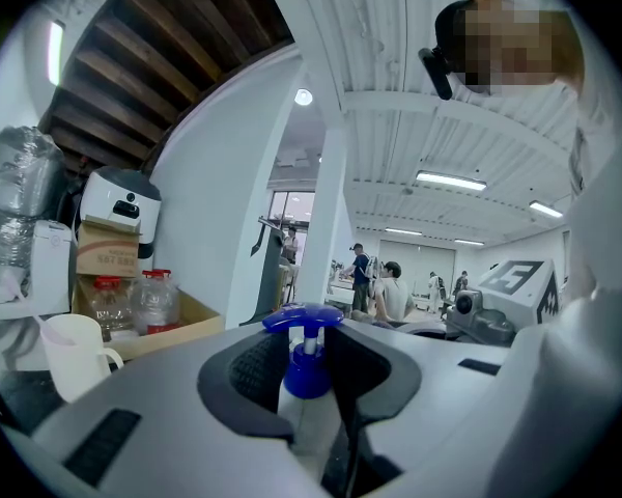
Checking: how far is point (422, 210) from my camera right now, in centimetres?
About 340.3 cm
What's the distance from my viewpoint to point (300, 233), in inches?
About 172.3 in
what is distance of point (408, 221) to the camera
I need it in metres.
About 3.843 m
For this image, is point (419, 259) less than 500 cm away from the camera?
Yep
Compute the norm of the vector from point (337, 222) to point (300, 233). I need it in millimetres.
About 2936 mm
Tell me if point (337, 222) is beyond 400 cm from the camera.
Nope
